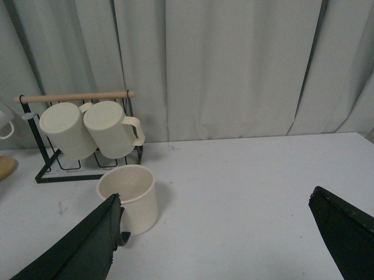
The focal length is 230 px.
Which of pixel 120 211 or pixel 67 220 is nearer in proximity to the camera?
pixel 120 211

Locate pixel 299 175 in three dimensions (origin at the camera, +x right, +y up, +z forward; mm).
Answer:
(251, -73, 518)

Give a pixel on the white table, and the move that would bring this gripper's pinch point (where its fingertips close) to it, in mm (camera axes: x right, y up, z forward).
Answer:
(245, 193), offset (111, -80, 372)

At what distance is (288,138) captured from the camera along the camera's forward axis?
662mm

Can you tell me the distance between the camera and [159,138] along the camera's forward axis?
2.112ft

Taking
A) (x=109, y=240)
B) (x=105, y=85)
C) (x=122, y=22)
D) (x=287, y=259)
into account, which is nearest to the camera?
(x=109, y=240)

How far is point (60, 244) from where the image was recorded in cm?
7.0

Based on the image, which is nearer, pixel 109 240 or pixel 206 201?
pixel 109 240

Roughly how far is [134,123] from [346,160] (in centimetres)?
50.7

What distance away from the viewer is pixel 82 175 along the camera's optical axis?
51.7 centimetres

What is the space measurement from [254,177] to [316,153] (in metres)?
0.199

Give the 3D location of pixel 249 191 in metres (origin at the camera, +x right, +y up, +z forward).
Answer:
(0.127, -0.100, 0.477)

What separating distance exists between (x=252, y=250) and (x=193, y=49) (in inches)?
15.74

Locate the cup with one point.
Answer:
(129, 195)

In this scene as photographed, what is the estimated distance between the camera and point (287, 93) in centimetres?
56.7

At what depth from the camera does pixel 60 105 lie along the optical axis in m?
0.444

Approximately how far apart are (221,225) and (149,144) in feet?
1.062

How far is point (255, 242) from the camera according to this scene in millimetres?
372

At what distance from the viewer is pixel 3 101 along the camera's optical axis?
1.783ft
